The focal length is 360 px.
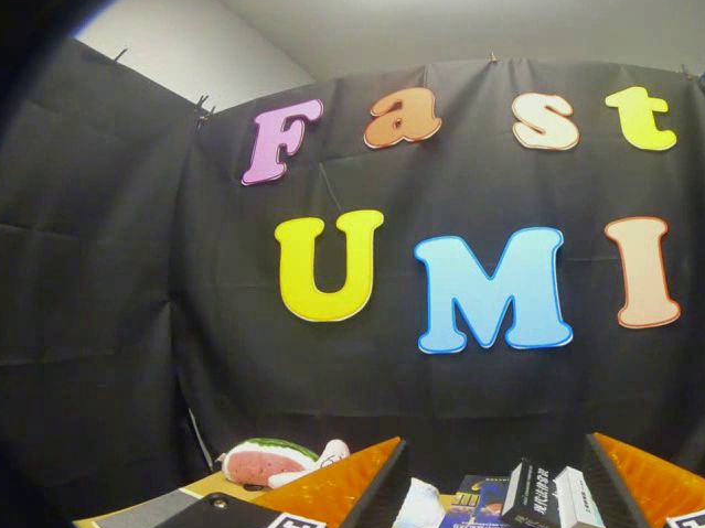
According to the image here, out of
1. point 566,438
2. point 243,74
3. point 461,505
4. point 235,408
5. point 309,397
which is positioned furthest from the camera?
point 243,74

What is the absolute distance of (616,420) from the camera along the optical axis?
60.2 cm

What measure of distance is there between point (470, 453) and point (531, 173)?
82.3 cm

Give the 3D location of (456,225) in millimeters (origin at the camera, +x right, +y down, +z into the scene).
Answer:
(254, -113, 875)

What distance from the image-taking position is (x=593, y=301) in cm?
68.7

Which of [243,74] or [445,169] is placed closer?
[445,169]

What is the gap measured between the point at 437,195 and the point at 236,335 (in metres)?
0.76

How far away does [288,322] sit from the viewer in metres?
1.02

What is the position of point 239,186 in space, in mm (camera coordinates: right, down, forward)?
(-429, -314, 1256)

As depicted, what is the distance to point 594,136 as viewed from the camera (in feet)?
2.50

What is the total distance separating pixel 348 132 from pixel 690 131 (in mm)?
1044

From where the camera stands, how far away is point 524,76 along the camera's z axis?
2.867 feet

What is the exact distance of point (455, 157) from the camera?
914mm

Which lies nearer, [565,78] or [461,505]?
[461,505]

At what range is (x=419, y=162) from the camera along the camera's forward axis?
3.149 feet

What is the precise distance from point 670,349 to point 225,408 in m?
1.31

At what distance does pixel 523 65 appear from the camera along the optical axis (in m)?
0.88

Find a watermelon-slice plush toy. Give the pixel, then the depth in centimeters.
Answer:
[270,462], 69.9 centimeters
